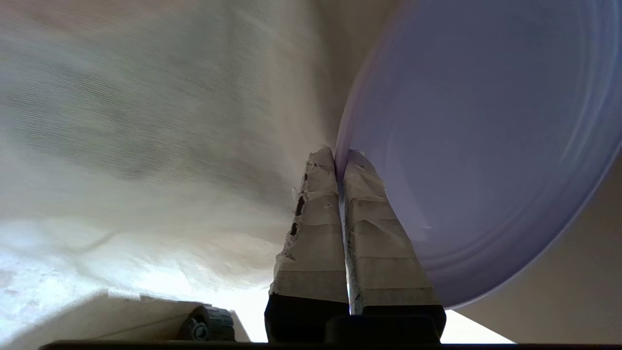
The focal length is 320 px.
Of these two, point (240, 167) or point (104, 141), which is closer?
point (104, 141)

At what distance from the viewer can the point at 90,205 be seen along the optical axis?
5.89 inches

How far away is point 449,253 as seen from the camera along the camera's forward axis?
0.686 ft

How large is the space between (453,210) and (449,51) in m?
0.102

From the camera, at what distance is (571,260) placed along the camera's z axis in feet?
0.788

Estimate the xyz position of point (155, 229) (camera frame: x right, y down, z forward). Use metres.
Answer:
(-0.086, 0.028, 0.172)

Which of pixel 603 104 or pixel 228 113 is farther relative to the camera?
pixel 603 104

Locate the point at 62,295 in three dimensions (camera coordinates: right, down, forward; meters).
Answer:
(-0.411, 0.192, 0.511)

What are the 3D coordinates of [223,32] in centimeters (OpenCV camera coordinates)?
(-4.3, -7.0, 15.0)

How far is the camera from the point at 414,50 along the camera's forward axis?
15.2cm

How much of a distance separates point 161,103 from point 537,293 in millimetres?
298

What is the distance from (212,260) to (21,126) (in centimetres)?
12.0

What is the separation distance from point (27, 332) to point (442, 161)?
2.153 feet

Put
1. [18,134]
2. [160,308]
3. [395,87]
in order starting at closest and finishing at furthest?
[18,134] → [395,87] → [160,308]

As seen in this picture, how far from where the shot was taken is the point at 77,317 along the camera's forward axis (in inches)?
20.65

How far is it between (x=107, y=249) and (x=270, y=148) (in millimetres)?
107

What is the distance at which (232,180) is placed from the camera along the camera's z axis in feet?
0.574

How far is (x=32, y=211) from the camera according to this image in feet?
0.467

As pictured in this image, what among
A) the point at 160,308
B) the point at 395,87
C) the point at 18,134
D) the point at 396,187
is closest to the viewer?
the point at 18,134

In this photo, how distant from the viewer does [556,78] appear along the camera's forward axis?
7.40 inches

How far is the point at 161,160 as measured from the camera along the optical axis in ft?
0.503

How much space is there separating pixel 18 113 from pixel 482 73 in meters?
0.217

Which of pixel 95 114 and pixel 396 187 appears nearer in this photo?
pixel 95 114
